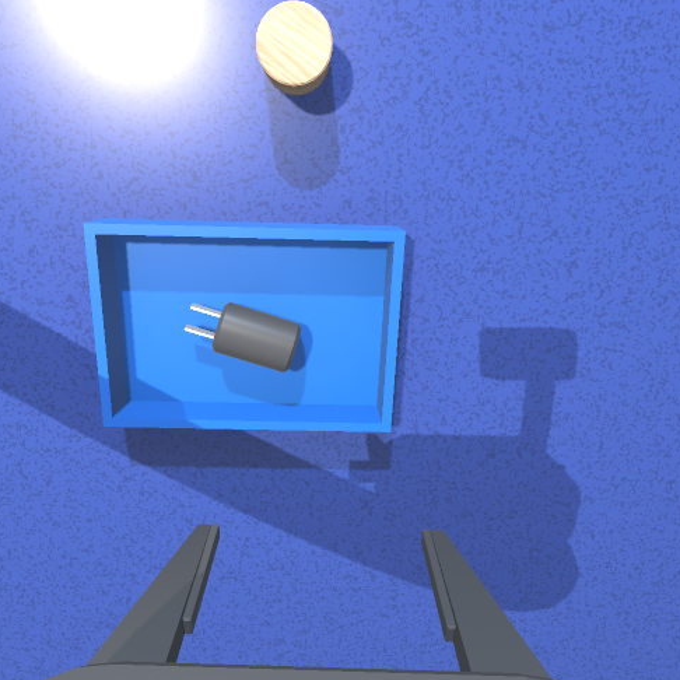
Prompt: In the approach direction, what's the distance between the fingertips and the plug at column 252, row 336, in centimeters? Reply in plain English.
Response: To be level with the plug at column 252, row 336, the gripper must still advance 14.0 centimeters.

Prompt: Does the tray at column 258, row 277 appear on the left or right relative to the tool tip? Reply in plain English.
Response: Relative to my fingers, the tray at column 258, row 277 is on my left.

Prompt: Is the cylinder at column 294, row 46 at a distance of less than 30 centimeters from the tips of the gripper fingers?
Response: yes

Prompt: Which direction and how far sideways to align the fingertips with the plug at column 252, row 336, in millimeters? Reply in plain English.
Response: To be in line with the plug at column 252, row 336, the fingertips should slide 37 millimeters to the left.

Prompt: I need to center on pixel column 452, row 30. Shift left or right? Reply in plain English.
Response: Horizontally, pixel column 452, row 30 is offset from the gripper to the right.

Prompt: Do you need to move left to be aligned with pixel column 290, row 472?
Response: yes

